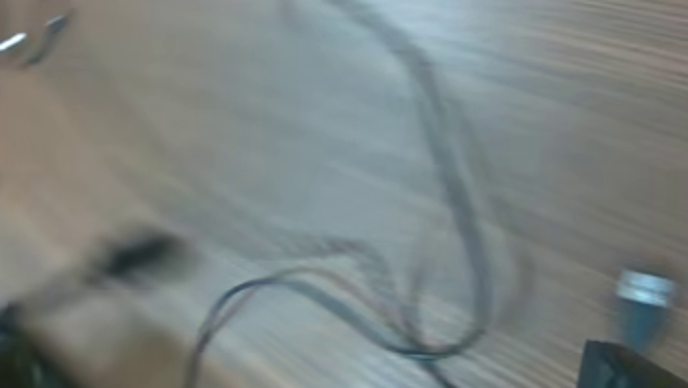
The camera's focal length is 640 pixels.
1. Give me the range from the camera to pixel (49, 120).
Roughly 551 mm.
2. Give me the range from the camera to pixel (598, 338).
Roughly 284 mm.
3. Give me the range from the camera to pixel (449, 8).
Roughly 310 mm.
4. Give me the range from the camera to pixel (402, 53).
Roughly 329 mm.
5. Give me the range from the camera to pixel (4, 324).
Roughly 606 mm.
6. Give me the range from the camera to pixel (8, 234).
Roughly 615 mm.
